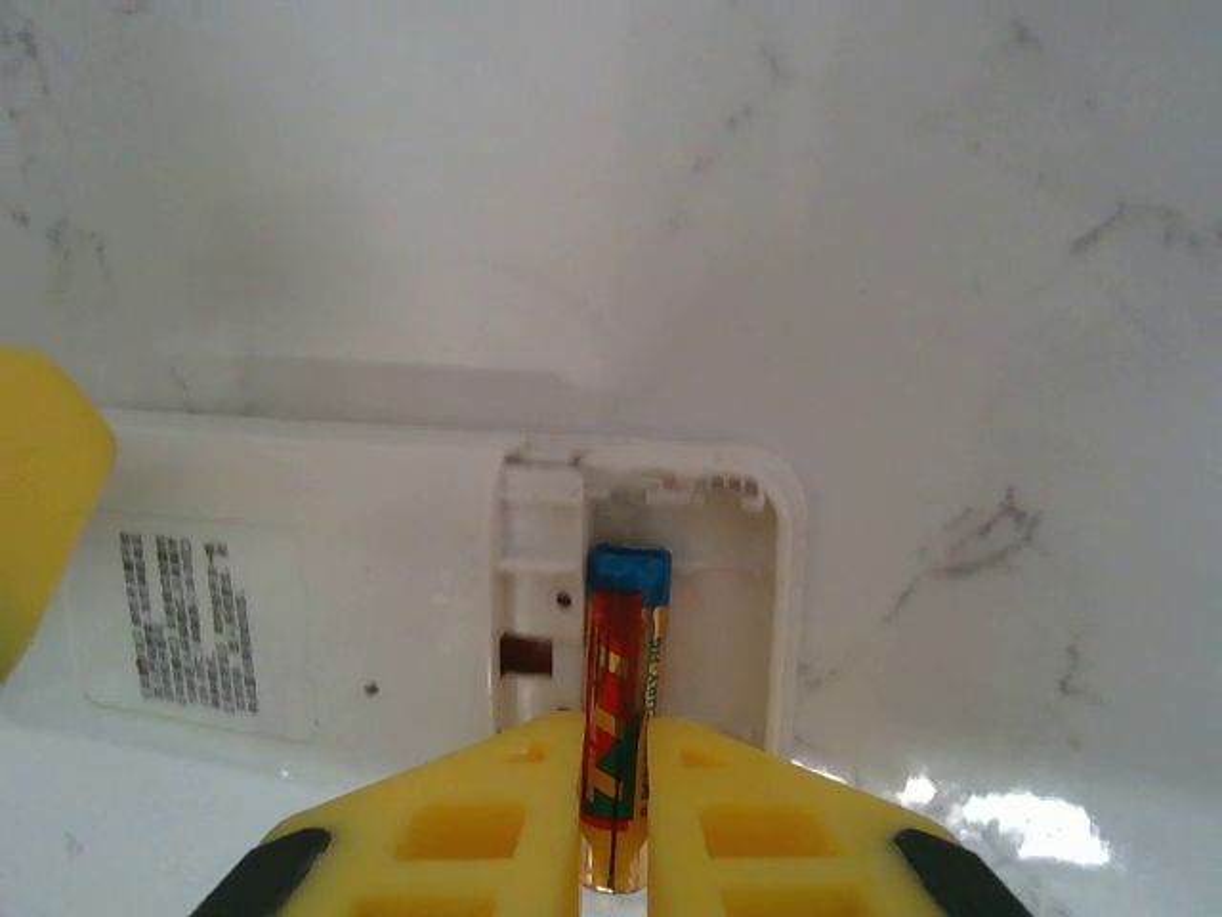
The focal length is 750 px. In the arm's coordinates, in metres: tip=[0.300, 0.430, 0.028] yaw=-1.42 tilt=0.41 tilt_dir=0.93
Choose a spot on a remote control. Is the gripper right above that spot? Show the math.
Remote control: at (325, 554)
Going straight down, the gripper lands at: (615, 754)
Gap right in the picture ≈ -0.038 m
Gap up in the picture ≈ 0.023 m
Picture right, in the arm's axes = (cos(yaw), sin(yaw)) = (cos(-1.42), sin(-1.42)) = (0.150, -0.989)
Picture up, in the arm's axes = (-sin(yaw), cos(yaw)) = (0.989, 0.150)
Move = gap right × picture right + gap up × picture up = -0.038 × (0.150, -0.989) + 0.023 × (0.989, 0.150) = (0.017, 0.041) m
Goal = tip + move = (0.300, 0.430) + (0.017, 0.041) = (0.317, 0.471) m
Distance to move = √(0.017² + 0.041²) = 0.044 m
Lined up (within 0.02 m)? 0.044 ≥ 0.02, so no
